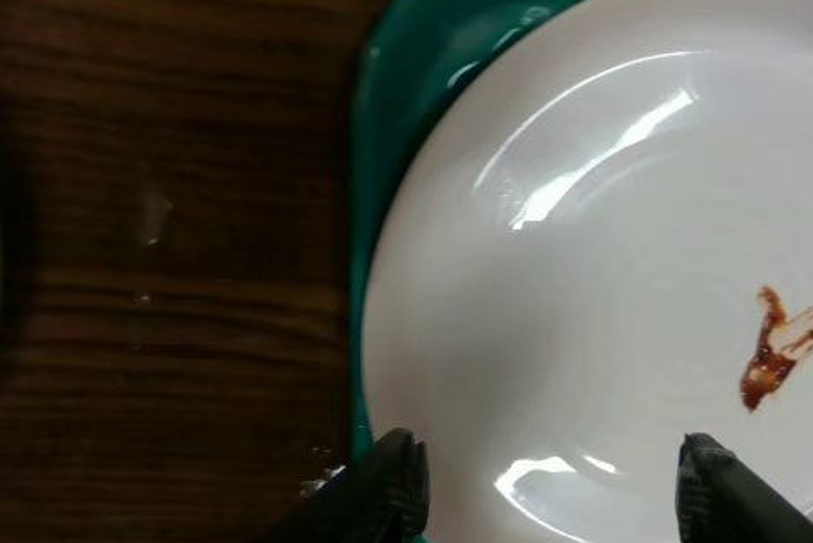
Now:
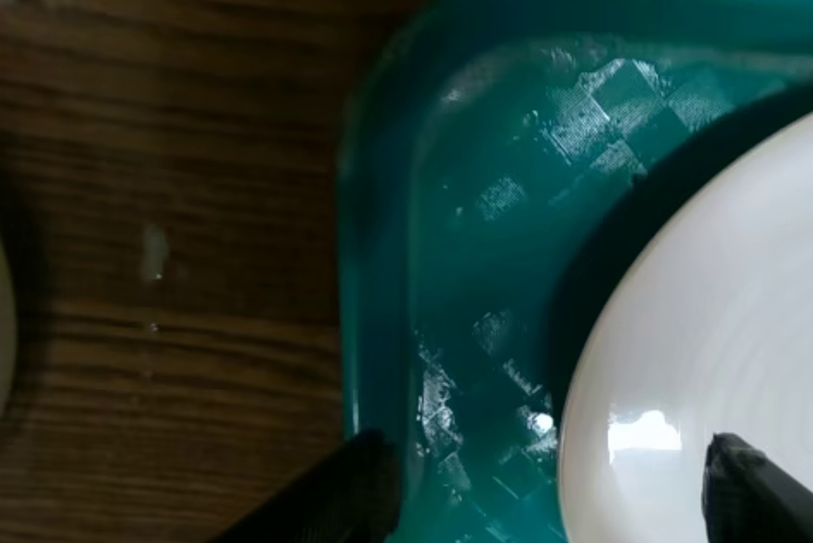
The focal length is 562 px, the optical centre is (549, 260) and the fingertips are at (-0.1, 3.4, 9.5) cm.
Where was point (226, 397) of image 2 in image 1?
[219, 369]
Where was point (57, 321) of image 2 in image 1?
[42, 292]
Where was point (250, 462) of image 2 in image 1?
[244, 442]
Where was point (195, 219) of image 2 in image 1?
[197, 179]
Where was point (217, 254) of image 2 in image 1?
[218, 213]
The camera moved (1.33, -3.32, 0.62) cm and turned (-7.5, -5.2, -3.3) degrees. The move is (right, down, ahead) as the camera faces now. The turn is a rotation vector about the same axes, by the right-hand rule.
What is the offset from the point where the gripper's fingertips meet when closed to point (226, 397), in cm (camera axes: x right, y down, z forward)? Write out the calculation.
In image 1: (219, 369)
Lens distortion: small
Corrected for the turn = (219, 369) rotated by (7.5, 5.2, 3.3) degrees = (285, 274)
Disparity in y = 274 − 397 = -123 px
Pixels from centre = 274 − 260 = 14 px
Depth = (focal length × move down − pixels from centre × move ahead) / disparity = (562 × (-3.32) − 14 × 0.62) / (-123) = (-1865.84 − 8.68) / (-123) = -1874.52 / (-123) = 15.2 cm
Right of the camera = (x − centre x) × depth / focal length = (226 − 549) × 15.2 / 562 = -8.7 cm
Down from the camera = (y − centre y) × depth / focal length = (397 − 260) × 15.2 / 562 = 3.7 cm
From the fingertips = (right, down, depth) − fingertips = (-8.7, 3.7, 15.2) − (-0.1, 3.4, 9.5) = (-8.6, 0.3, 5.7) cm
Would the fingertips close on that exact spot? no
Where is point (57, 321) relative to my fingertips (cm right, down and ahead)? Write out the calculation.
In image 1: (42, 292)
Lens distortion: small
Corrected for the turn = (42, 292) rotated by (7.5, 5.2, 3.3) degrees = (127, 193)
Disparity in y = 193 − 321 = -128 px
Pixels from centre = 193 − 260 = -67 px
Depth = (focal length × move down − pixels from centre × move ahead) / disparity = (562 × (-3.32) − (-67) × 0.62) / (-128) = (-1865.84 − (-41.54)) / (-128) = -1824.3 / (-128) = 14.3 cm
Right of the camera ≈ -12.7 cm
Down from the camera ≈ 1.6 cm
From the fingertips = (right, down, depth) − fingertips = (-12.7, 1.6, 14.3) − (-0.1, 3.4, 9.5) = (-12.6, -1.8, 4.8) cm
Would the fingertips close on that exact spot? no
